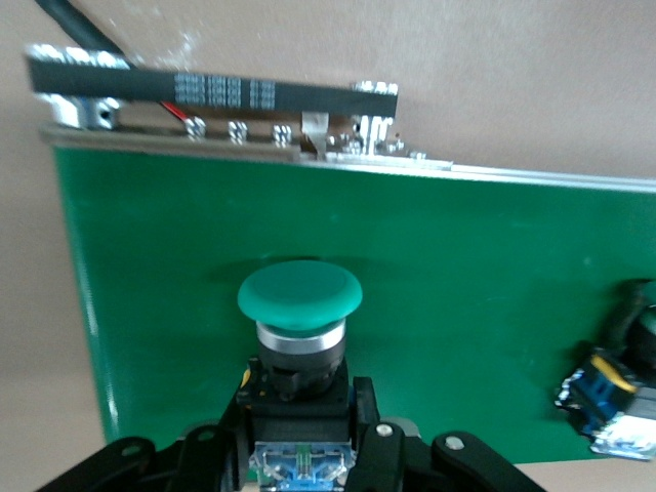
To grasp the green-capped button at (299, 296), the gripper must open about 3.9 centimetres.
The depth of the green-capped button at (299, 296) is 12.7 centimetres.
